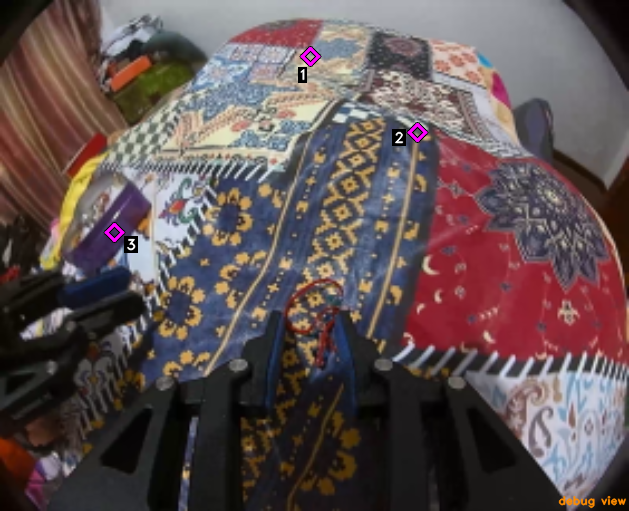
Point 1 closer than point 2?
no
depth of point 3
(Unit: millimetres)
158 millimeters
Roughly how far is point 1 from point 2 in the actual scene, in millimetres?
456 millimeters
